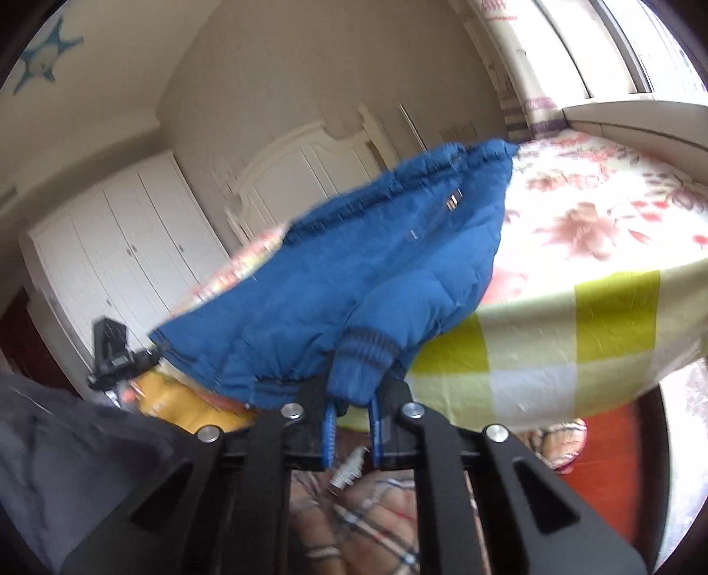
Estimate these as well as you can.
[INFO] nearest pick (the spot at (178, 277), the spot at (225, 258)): spot at (178, 277)
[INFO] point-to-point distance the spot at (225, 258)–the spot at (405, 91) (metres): 2.29
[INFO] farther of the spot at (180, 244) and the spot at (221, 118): spot at (180, 244)
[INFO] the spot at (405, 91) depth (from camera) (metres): 1.11
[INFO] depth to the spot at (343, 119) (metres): 1.35
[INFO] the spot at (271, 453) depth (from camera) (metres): 0.06
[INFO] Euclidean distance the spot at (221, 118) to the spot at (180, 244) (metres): 1.24
